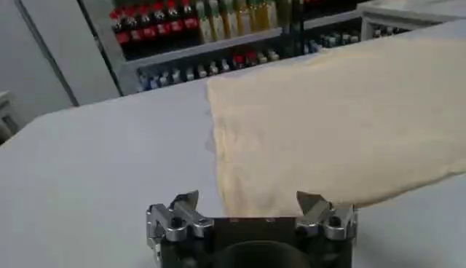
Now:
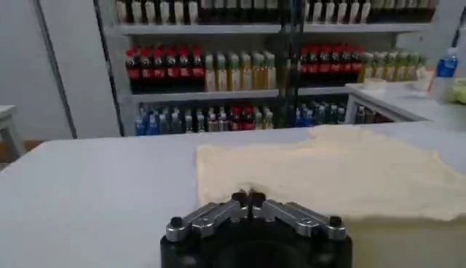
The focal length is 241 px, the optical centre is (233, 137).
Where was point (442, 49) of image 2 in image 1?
out of view
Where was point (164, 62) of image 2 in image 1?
[153, 19]
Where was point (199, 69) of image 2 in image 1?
[192, 19]
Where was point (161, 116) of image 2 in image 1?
[162, 79]
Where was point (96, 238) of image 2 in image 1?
[98, 196]
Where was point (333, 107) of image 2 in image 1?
[344, 36]
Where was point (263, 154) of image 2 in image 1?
[273, 86]
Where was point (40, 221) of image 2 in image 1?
[39, 189]
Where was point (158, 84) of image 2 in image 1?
[151, 45]
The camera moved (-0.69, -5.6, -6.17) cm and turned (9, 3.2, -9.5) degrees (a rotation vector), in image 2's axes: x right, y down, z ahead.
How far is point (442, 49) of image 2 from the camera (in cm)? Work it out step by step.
In image 1: out of view, so can't triangulate
Depth by eye ≈ 147.1 cm
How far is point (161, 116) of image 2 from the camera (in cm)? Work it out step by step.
In image 1: (162, 79)
Lens distortion: small
Corrected for the turn = (162, 79) rotated by (-9, -3.2, 9.5) degrees = (157, 105)
Disparity in y = 105 - 116 = -11 px
Pixels from centre = 105 - 137 = -32 px
Depth = (focal length × move down - pixels from centre × move ahead) / disparity = (241 × (-5.6) - (-32) × (-6.17)) / (-11) = (-1349.6 - 197.44) / (-11) = -1547.04 / (-11) = 140.6 cm
